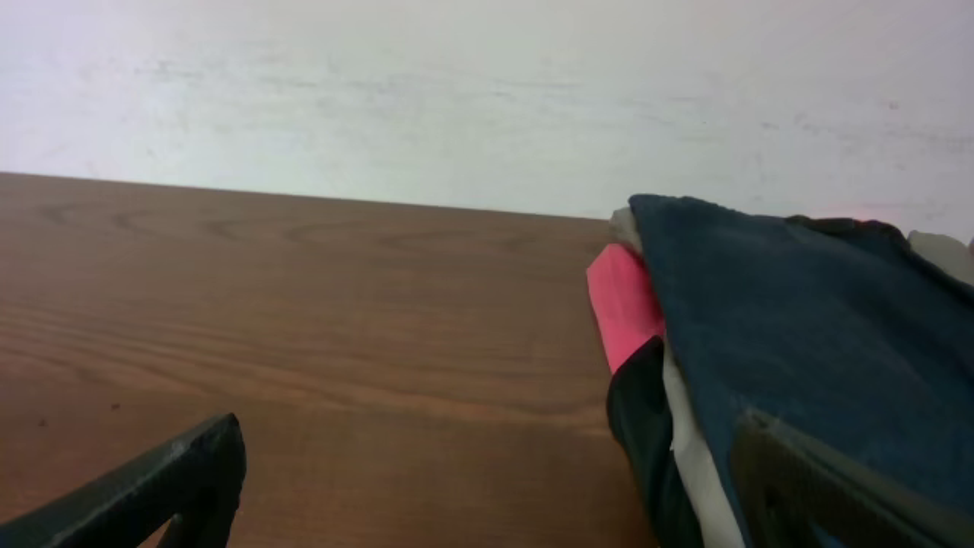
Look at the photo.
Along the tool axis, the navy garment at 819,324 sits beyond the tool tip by 9.4in.
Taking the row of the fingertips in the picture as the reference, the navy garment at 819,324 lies above it.
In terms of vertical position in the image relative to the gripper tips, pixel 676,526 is further down.
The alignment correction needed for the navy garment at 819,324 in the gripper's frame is 9.6in right and 4.4in down.
